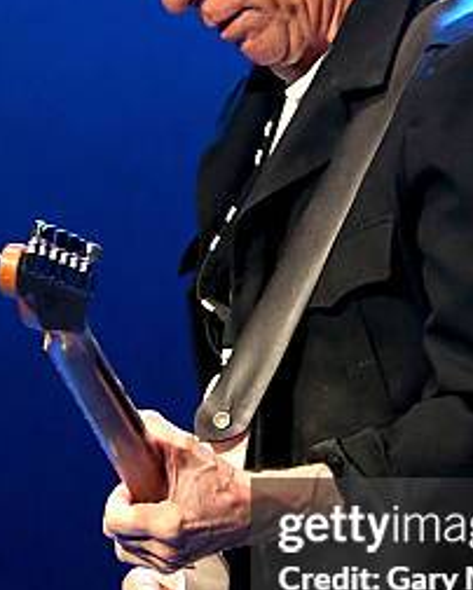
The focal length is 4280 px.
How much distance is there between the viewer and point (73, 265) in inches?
158

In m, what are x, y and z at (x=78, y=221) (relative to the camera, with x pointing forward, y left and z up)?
(9.32, 0.34, 0.16)

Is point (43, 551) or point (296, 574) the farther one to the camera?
point (43, 551)

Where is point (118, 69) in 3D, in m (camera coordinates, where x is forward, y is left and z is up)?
(9.39, 0.26, 0.50)

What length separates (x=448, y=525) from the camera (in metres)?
3.58

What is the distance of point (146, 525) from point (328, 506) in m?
0.16

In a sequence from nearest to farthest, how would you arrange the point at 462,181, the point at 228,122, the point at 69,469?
the point at 462,181 → the point at 228,122 → the point at 69,469

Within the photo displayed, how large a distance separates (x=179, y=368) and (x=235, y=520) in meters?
5.72

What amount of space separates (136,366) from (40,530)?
0.42 meters

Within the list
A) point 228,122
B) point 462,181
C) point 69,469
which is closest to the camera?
point 462,181

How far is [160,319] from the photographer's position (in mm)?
9376

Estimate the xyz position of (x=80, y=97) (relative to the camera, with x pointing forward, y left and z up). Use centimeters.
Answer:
(941, 34, 43)

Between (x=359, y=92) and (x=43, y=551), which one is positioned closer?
(x=359, y=92)

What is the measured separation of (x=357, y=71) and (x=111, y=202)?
5.35 meters

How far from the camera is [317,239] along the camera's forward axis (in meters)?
3.94

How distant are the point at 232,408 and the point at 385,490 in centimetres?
47

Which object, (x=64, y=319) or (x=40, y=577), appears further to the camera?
(x=40, y=577)

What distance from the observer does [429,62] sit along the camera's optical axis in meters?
3.82

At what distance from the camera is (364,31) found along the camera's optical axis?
4.11 m

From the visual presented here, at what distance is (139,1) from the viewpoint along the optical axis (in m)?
9.41

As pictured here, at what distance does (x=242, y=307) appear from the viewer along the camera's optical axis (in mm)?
4133

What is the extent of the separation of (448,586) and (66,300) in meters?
0.55

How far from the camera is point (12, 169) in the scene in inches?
370
